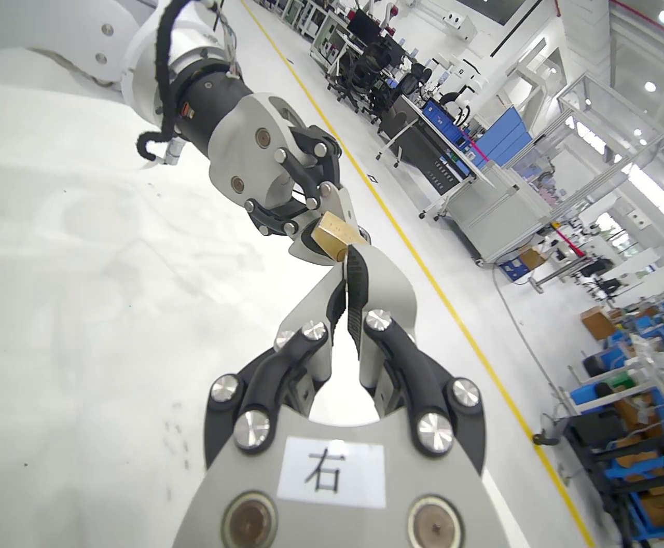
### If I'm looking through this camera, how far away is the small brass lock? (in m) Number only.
0.15

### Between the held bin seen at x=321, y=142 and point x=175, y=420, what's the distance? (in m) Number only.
No held bin in view

